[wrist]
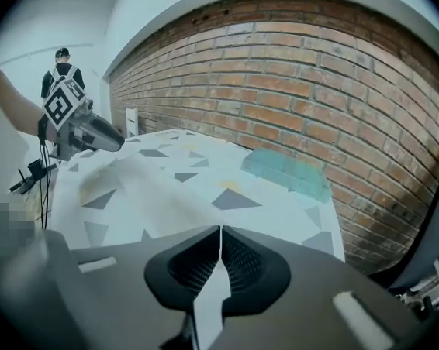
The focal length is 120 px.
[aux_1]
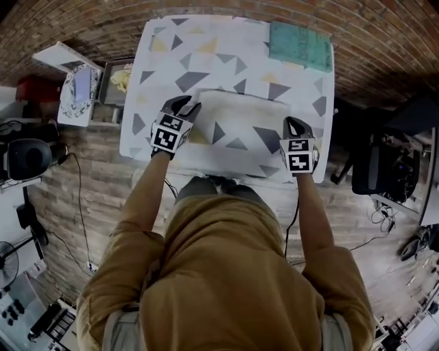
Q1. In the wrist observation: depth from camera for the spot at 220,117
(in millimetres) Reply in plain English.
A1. I'd estimate 485 mm.

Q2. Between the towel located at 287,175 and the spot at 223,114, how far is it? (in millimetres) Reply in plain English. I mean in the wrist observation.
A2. Looks like 366 mm.

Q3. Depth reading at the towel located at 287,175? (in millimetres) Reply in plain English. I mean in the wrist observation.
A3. The towel located at 287,175 sits about 267 mm away.

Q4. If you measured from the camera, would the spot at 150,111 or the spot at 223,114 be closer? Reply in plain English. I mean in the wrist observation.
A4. The spot at 223,114 is closer to the camera.

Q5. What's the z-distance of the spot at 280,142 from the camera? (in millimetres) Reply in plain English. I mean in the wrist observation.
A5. That's 387 mm.

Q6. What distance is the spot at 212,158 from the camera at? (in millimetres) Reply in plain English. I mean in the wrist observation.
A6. Around 368 mm.

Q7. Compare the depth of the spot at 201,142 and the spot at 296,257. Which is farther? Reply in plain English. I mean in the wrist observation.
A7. Farther: the spot at 201,142

